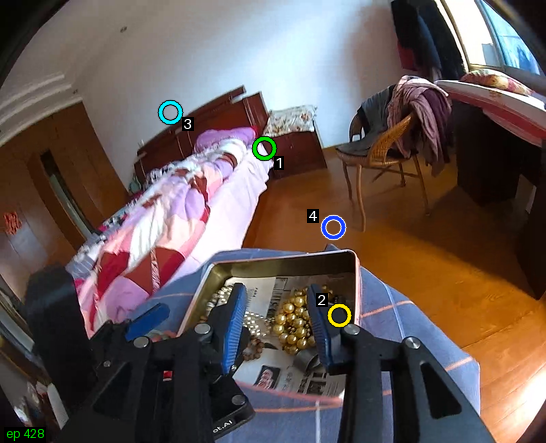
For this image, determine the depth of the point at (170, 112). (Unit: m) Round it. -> Around 2.0 metres.
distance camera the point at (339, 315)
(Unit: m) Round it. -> That's 0.1 metres.
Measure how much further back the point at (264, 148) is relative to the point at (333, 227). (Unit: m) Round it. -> Roughly 0.6 metres farther from the camera.
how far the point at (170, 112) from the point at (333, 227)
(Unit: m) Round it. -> About 2.3 metres apart.
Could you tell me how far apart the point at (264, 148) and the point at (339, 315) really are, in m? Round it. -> It's about 2.0 metres.
